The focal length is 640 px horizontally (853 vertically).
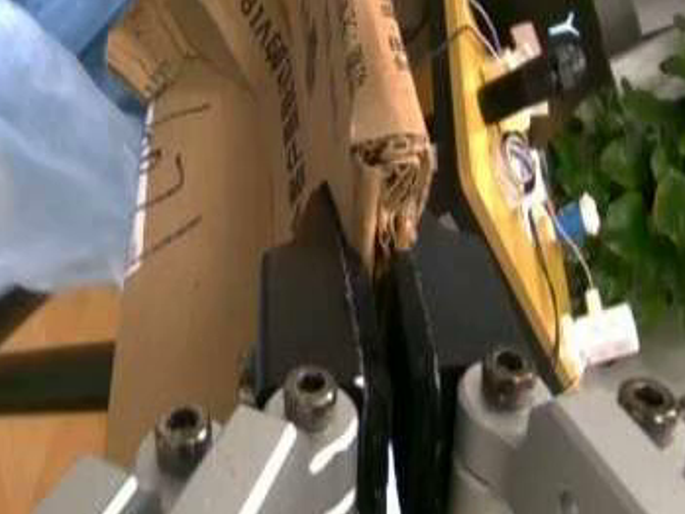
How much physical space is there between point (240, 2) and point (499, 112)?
1267mm

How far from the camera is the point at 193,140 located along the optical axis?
19.1 centimetres

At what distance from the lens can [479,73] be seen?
149.6 centimetres

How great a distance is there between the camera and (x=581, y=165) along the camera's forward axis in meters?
2.573

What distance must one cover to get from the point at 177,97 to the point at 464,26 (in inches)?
52.01

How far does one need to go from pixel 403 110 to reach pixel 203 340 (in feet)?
0.236

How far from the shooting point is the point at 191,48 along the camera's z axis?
20.1 centimetres

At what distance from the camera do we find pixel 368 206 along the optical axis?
0.401ft

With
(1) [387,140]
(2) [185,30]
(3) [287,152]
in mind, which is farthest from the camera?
(2) [185,30]

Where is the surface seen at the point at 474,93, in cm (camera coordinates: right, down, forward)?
(28.1, -26.6, 139.2)

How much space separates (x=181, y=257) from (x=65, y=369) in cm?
41.9

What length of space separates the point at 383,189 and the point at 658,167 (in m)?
2.581

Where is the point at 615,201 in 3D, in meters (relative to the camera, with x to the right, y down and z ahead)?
(1.016, -0.160, 2.468)

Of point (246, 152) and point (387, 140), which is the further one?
point (246, 152)

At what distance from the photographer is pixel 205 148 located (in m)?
0.188

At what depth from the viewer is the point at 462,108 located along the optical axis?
1.293m

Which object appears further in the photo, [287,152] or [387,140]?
[287,152]

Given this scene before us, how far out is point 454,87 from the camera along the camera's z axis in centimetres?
133.4

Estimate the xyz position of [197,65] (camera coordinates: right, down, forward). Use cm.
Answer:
(-4.7, -4.6, 20.0)

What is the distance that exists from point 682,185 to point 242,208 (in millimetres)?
2553

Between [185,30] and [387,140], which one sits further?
[185,30]

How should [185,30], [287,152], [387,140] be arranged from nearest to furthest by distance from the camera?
1. [387,140]
2. [287,152]
3. [185,30]

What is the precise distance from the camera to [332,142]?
0.436 ft
